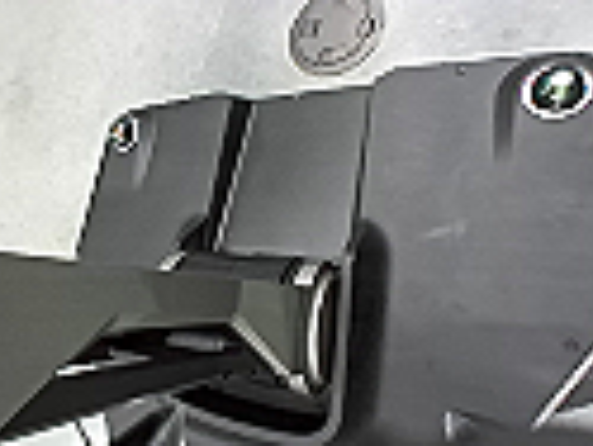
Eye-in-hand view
distance from the surface at (26, 377) to the surface at (415, 230) is roughly 0.35 m
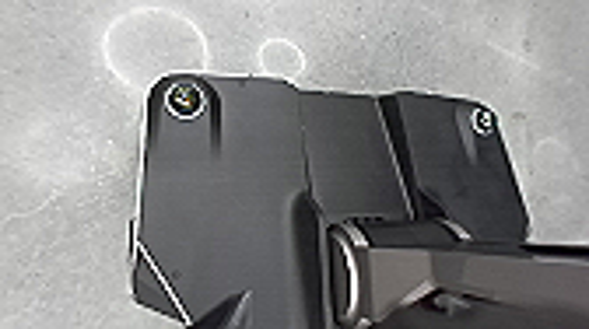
distance from the surface at (580, 99) to the surface at (425, 162) is roughly 1.09 m
